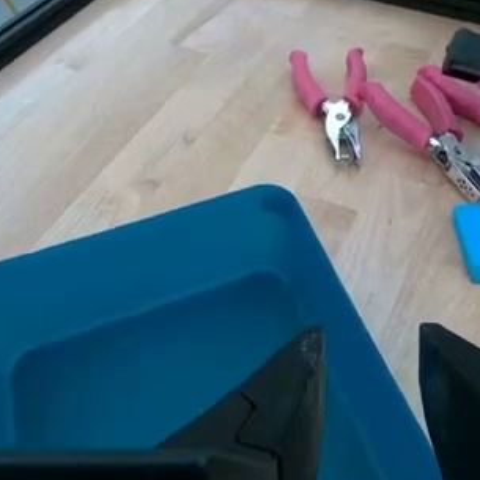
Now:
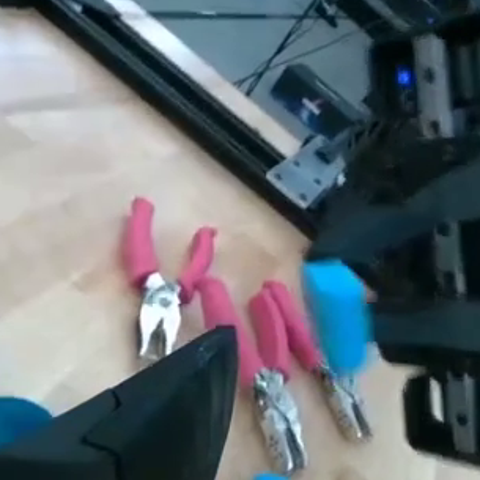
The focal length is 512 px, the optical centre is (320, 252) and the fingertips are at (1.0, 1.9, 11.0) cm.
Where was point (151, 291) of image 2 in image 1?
[329, 115]
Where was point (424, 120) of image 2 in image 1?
out of view
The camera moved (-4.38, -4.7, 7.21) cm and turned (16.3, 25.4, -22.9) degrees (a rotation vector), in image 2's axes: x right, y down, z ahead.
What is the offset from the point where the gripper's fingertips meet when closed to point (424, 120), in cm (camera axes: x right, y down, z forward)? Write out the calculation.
Same point in image 1: out of view, so can't triangulate
Depth by eye ~ 20.0 cm
Right of the camera = (x - centre x) * depth / focal length = (424 - 320) * 20.0 / 512 = 4.1 cm
Down from the camera = (y - centre y) * depth / focal length = (120 - 252) * 20.0 / 512 = -5.2 cm
Offset = (right, down, depth) - fingertips = (4.1, -5.2, 20.0) - (1.0, 1.9, 11.0) = (3.1, -7.1, 9.0) cm
If I closed now, would that point be between the fingertips? no
